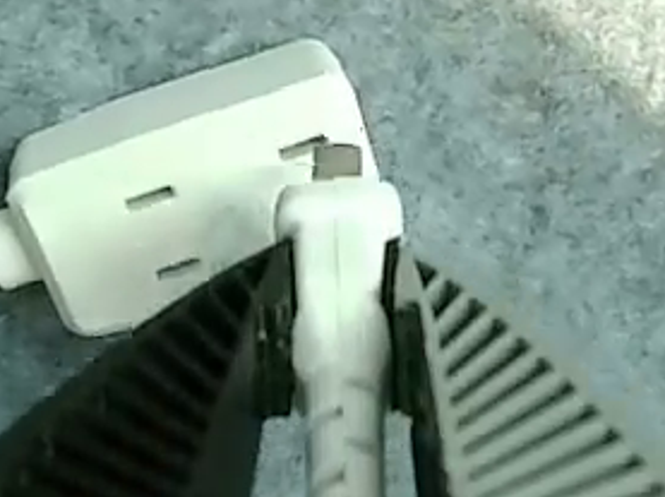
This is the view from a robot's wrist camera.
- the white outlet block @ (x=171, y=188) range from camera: 0.154 m.
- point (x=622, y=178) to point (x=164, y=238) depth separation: 0.040 m.
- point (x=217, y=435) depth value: 0.103 m.
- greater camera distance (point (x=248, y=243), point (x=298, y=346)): Point (x=248, y=243).
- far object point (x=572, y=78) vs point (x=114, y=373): Point (x=572, y=78).
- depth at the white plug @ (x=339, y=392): 0.122 m.
